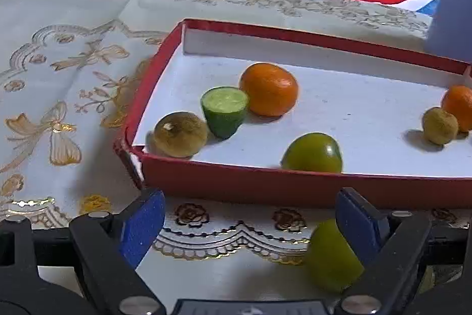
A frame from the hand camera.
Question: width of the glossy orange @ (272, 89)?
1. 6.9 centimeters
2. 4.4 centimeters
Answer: 2. 4.4 centimeters

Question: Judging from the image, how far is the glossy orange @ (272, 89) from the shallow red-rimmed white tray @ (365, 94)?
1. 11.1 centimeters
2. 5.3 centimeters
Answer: 1. 11.1 centimeters

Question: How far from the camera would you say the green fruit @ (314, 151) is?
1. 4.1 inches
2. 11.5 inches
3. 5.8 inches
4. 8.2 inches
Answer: 4. 8.2 inches

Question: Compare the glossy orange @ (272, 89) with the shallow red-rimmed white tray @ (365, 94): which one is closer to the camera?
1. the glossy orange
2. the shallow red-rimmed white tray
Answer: 1. the glossy orange

